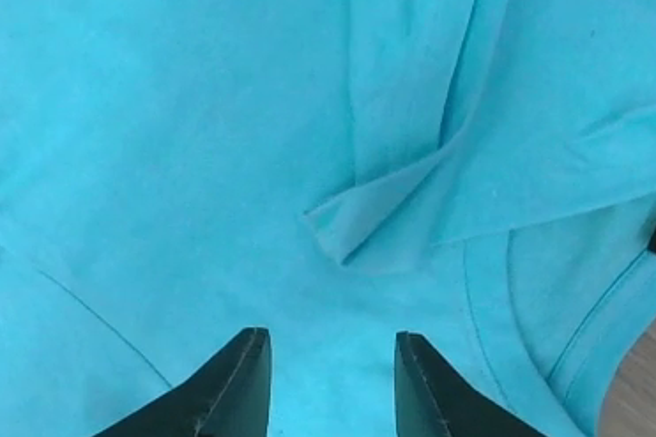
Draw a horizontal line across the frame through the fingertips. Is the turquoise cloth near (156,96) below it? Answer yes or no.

No

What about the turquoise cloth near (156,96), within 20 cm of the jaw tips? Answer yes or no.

Yes

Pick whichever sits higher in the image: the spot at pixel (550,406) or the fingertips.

The fingertips

